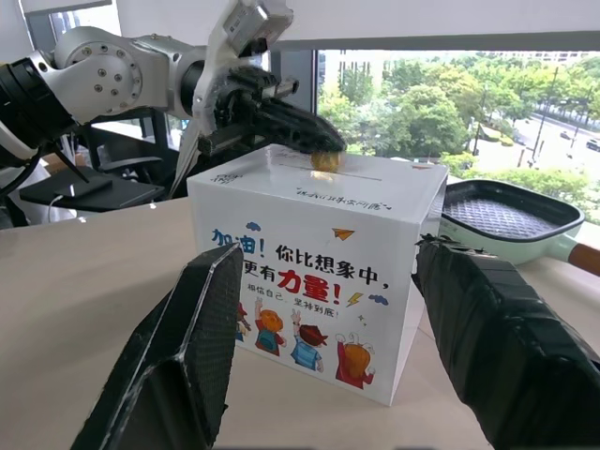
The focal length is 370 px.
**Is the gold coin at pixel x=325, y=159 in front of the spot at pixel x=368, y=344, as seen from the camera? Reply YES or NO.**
NO

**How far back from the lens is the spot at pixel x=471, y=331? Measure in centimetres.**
7.2 centimetres

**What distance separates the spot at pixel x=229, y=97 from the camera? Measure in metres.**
0.282 metres

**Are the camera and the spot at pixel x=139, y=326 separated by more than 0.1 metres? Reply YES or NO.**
NO

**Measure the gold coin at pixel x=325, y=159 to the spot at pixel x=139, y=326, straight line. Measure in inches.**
9.1 inches

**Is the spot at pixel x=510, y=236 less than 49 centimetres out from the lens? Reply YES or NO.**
YES

